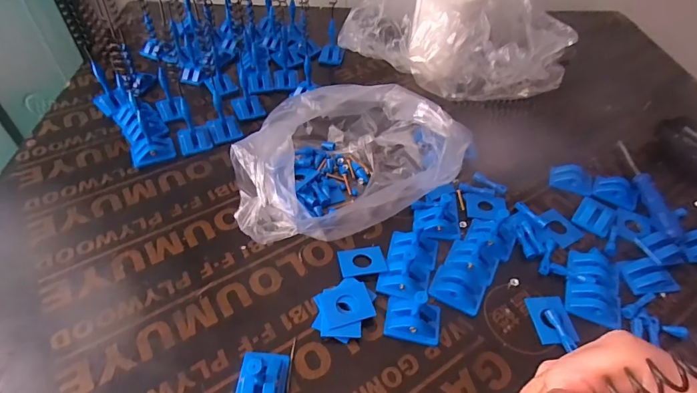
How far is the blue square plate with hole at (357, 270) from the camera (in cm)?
36.9
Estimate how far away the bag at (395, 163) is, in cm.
41.1
